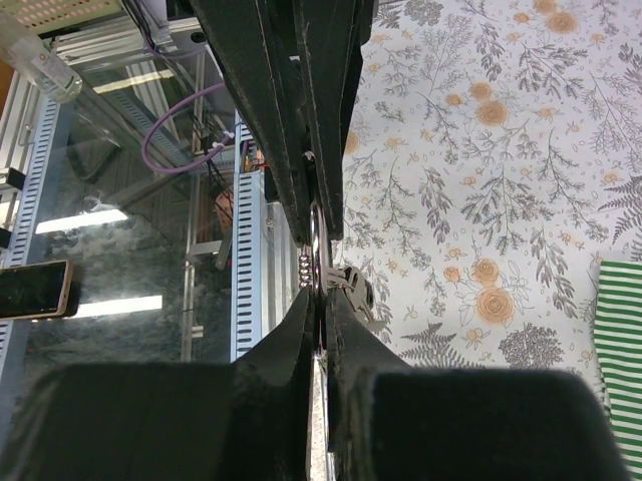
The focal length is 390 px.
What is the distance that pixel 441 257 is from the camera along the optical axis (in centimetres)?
47.2

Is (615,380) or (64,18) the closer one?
(615,380)

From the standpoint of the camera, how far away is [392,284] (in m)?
0.473

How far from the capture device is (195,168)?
58.8cm

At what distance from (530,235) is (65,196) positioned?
2.223 ft

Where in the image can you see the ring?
(318, 263)

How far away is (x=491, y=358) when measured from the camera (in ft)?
1.393

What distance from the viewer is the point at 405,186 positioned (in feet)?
1.683

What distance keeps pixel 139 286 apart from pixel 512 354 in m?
0.475

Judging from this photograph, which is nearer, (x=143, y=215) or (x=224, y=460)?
(x=224, y=460)

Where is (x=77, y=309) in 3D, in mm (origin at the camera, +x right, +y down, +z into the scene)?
(-345, 90, 543)

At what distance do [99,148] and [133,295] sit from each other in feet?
0.902

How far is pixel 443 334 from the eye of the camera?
1.451 ft

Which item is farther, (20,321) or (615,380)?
(20,321)

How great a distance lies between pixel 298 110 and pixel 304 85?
0.43 inches

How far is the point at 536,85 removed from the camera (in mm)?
527

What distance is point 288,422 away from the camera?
5.1 cm

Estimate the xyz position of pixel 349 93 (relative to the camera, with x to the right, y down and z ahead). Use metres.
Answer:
(0.010, -0.059, 0.152)
